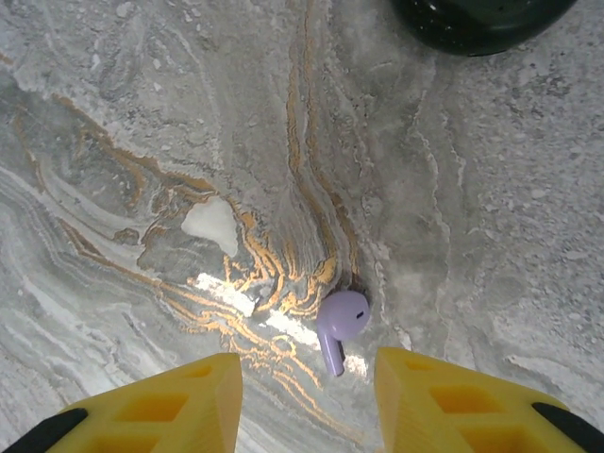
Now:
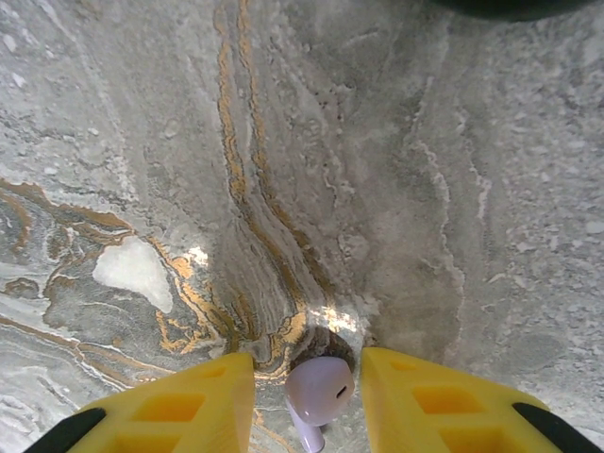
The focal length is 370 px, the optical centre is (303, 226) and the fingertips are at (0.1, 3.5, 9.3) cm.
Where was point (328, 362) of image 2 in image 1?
[350, 295]
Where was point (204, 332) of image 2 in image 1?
[258, 273]
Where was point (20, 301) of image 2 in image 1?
[123, 247]
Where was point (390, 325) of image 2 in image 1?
[396, 268]
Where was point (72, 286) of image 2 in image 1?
[164, 235]
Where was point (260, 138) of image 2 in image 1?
[312, 128]
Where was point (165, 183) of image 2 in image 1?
[244, 157]
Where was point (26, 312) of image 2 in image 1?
[126, 256]
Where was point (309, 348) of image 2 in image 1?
[336, 287]
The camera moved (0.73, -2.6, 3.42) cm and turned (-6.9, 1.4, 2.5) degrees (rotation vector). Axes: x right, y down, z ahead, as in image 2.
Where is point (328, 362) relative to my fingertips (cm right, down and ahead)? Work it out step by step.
Match in image 1: (350, 295)
Lens distortion: small
Without the rotation = (350, 295) rotated by (6.9, -1.4, -2.5) degrees = (342, 248)
Parallax in y = 248 − 362 = -114 px
Pixels from centre = 248 − 226 = 22 px
Depth = (focal length × move down − pixels from centre × move ahead) ÷ parallax = (370 × (-2.6) − 22 × 3.42) ÷ (-114) = (-962 − 75.24) ÷ (-114) = -1037.24 ÷ (-114) = 9.1 cm
Right of the camera = (x − centre x) × depth ÷ focal length = (328 − 303) × 9.1 ÷ 370 = 0.6 cm
Down from the camera = (y − centre y) × depth ÷ focal length = (362 − 226) × 9.1 ÷ 370 = 3.3 cm
Offset = (right, down, depth) − fingertips = (0.6, 3.3, 9.1) − (0.1, 3.5, 9.3) = (0.5, -0.2, -0.2) cm
Would the fingertips close on that exact spot? yes
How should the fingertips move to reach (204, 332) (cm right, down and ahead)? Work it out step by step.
Match in image 1: (258, 273)
Lens distortion: small
Without the rotation = (258, 273) rotated by (6.9, -1.4, -2.5) degrees = (250, 230)
Parallax in y = 230 − 332 = -102 px
Pixels from centre = 230 − 226 = 4 px
Depth = (focal length × move down − pixels from centre × move ahead) ÷ parallax = (370 × (-2.6) − 4 × 3.42) ÷ (-102) = (-962 − 13.68) ÷ (-102) = -975.68 ÷ (-102) = 9.6 cm
Right of the camera = (x − centre x) × depth ÷ focal length = (204 − 303) × 9.6 ÷ 370 = -2.6 cm
Down from the camera = (y − centre y) × depth ÷ focal length = (332 − 226) × 9.6 ÷ 370 = 2.8 cm
Offset = (right, down, depth) − fingertips = (-2.6, 2.8, 9.6) − (0.1, 3.5, 9.3) = (-2.7, -0.7, 0.3) cm
Would the fingertips close on that exact spot? maybe
